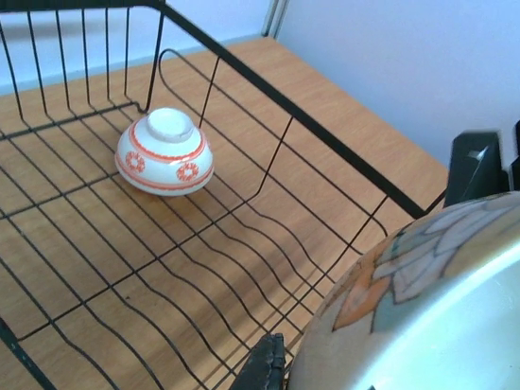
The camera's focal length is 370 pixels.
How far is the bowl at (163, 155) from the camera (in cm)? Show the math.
True span ~ 10.2 cm
Edge pixels: (132, 123), (198, 189)
Span in pixels = sqrt((198 - 132)**2 + (189 - 123)**2) = 93 px
Distance = focal length * true span / span in pixels = 370 * 10.2 / 93 = 40.6 cm
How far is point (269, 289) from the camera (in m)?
0.42
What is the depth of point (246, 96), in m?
0.65
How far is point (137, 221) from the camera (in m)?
0.41
